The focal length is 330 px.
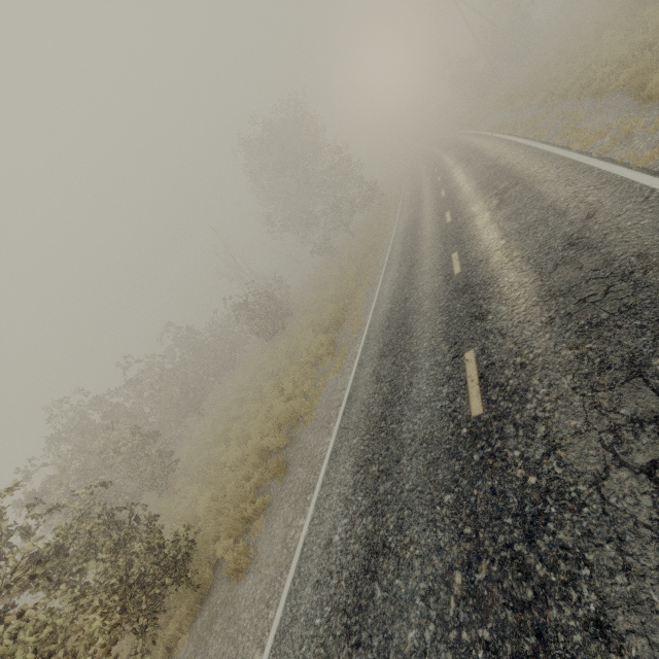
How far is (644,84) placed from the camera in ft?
27.5

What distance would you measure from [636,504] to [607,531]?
34cm

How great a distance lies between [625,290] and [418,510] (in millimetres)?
3983

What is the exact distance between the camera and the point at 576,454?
3342mm

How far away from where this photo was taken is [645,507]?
8.77ft

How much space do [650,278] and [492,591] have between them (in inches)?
166

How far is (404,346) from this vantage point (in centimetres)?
801

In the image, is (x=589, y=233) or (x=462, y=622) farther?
(x=589, y=233)

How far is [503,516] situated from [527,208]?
779 centimetres

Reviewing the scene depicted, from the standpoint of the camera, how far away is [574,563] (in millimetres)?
2744

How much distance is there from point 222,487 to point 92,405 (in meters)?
13.2

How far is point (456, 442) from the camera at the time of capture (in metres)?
4.61

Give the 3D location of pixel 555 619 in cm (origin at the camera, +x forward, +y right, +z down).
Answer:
(259, 177, 227)

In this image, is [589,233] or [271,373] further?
[271,373]

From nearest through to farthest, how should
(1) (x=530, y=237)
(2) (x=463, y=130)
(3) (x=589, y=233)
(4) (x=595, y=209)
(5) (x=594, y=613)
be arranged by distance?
(5) (x=594, y=613) < (3) (x=589, y=233) < (4) (x=595, y=209) < (1) (x=530, y=237) < (2) (x=463, y=130)

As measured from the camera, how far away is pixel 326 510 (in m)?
5.84

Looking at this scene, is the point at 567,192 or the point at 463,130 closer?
the point at 567,192

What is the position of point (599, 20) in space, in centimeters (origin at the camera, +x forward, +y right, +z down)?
(1911, 1568, -1794)

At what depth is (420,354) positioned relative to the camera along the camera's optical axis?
7105mm

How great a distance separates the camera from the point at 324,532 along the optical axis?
5441 mm

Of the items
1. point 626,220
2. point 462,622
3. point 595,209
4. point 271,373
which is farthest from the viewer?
point 271,373

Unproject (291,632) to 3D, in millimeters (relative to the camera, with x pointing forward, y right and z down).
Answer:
(4512, -515, 4152)

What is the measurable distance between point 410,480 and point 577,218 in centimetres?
594
